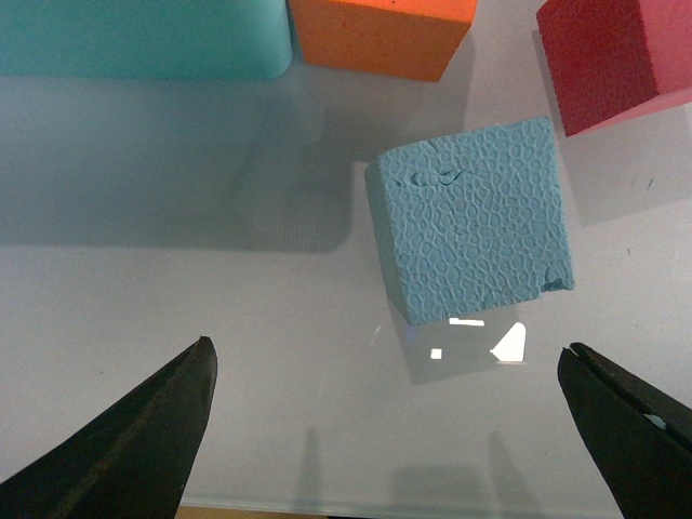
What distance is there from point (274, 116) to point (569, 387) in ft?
0.54

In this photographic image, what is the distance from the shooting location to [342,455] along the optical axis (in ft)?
0.69

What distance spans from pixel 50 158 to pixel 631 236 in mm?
279

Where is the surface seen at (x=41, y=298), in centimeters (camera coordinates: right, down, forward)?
(-14.5, 1.6, 20.3)

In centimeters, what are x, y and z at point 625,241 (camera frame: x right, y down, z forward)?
(13.5, -1.2, 20.7)

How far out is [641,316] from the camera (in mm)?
208

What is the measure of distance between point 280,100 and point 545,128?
0.388 ft

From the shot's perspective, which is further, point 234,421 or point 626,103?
point 234,421

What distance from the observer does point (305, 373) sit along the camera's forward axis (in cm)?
20.7

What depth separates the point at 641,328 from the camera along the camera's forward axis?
0.21m

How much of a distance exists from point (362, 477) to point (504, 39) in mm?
220

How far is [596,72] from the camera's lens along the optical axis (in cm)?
16.7

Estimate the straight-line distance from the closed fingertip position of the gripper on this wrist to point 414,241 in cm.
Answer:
5.0

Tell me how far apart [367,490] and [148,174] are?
0.18 metres

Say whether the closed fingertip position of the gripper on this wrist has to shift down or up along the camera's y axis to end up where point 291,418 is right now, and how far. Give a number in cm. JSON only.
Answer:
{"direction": "down", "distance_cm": 5.3}

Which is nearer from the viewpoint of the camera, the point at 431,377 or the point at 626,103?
the point at 626,103

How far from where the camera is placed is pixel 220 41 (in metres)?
0.15

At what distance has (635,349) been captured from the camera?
0.21 metres

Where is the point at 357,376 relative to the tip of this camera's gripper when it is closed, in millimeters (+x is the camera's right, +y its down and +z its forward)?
(-3, 32, 106)

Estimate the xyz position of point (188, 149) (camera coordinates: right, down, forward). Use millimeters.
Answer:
(-73, -54, 202)

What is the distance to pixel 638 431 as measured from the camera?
0.08 metres

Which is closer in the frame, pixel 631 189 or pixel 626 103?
pixel 626 103

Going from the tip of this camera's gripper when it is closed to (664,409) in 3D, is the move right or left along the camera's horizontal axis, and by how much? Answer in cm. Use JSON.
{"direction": "right", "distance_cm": 4.7}

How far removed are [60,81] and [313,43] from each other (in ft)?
0.40

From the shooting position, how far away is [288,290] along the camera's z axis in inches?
8.08
